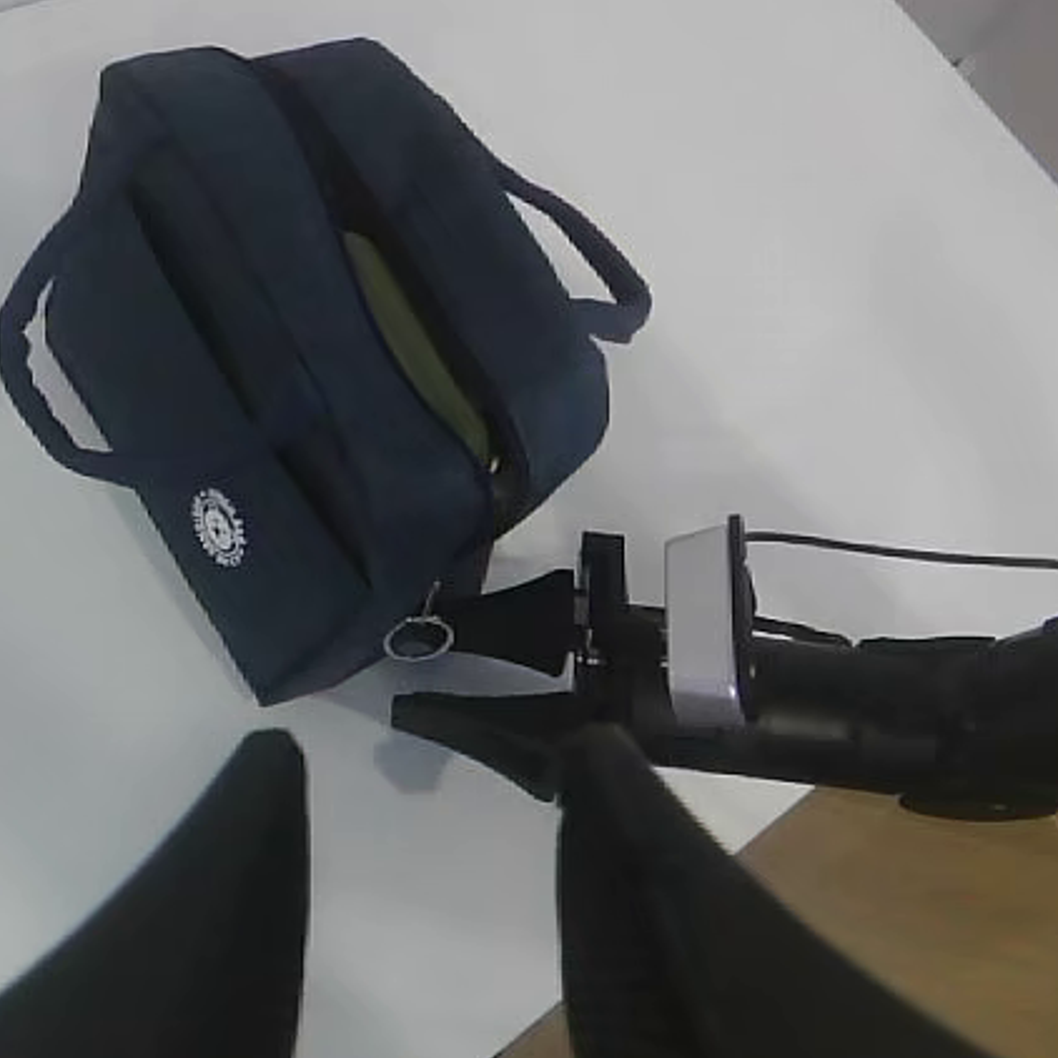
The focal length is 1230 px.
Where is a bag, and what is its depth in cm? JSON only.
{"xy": [332, 359], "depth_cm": 44.4}
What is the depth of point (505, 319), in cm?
47.4
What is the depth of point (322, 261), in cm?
45.1
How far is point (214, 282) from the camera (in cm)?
45.7
